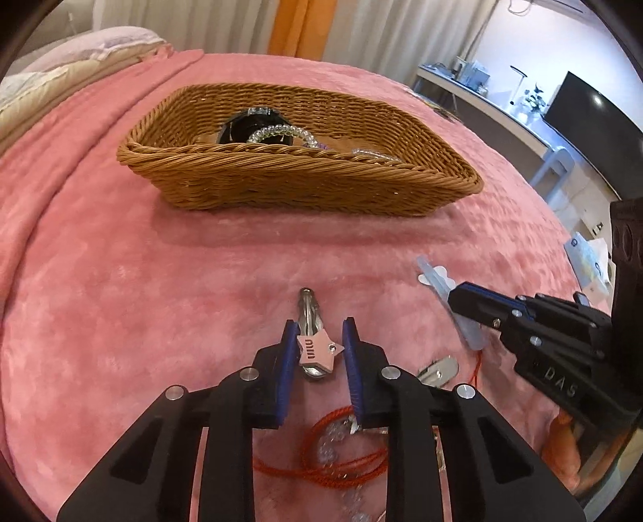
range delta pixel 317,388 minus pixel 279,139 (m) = -0.063
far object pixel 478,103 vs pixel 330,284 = pixel 478,103
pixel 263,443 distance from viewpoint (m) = 0.088
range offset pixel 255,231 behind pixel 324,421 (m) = 0.061
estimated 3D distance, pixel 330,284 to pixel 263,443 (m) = 0.097
